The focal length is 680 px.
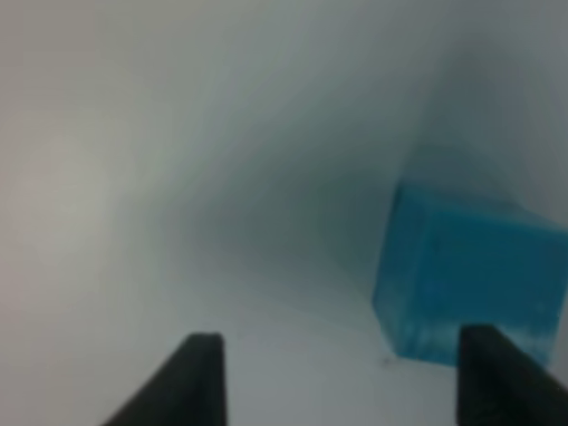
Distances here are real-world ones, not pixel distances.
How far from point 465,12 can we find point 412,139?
1.59 inches

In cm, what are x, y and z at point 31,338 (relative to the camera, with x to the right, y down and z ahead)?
(-7.5, 3.7, 21.0)

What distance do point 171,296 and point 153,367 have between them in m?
0.023

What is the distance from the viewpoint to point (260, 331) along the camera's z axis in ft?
0.699

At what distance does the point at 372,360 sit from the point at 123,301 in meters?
0.079

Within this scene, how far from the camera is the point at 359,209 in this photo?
0.208 meters

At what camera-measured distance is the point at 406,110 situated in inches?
8.02

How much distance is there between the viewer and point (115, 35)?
0.195 metres

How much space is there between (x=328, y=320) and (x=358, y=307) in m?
0.010

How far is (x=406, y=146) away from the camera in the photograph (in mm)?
206

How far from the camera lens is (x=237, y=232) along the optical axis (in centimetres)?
20.7

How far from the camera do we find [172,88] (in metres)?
0.199

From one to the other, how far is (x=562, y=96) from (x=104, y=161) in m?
0.139

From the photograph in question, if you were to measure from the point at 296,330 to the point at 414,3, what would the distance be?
105mm

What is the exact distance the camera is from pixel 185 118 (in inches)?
7.89

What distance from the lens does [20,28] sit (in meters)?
0.194

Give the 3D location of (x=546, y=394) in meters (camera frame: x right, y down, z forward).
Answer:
(0.035, 0.024, 0.090)

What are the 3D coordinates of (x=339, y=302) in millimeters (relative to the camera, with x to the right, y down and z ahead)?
(17, 28, 213)
